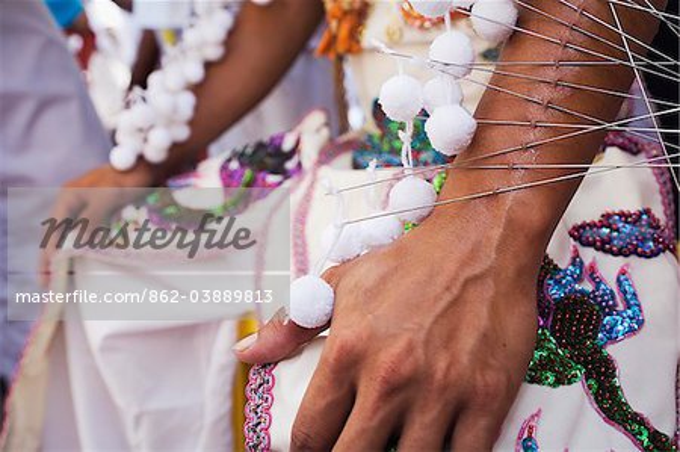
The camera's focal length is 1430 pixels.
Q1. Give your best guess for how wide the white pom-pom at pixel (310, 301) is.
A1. Around 2.4cm

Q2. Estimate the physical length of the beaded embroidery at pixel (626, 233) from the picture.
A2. Around 5.3cm

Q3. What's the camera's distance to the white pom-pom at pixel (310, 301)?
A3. Around 66.9cm

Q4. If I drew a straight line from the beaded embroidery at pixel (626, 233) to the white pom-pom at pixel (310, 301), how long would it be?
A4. Around 18.3cm

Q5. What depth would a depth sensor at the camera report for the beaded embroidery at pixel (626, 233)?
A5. Around 74.6cm

